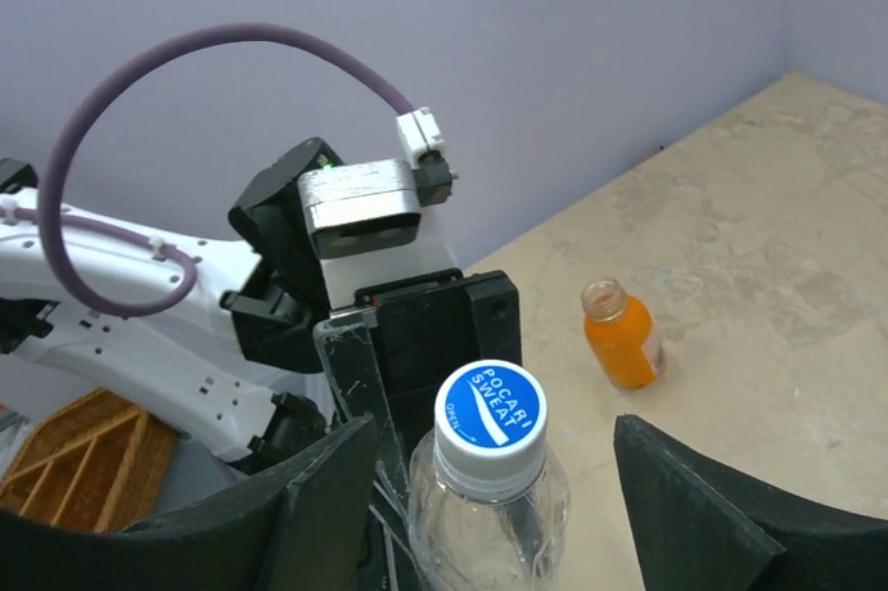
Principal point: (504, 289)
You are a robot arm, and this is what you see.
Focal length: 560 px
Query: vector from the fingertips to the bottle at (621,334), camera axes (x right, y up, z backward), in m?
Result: (0.108, -0.005, -0.357)
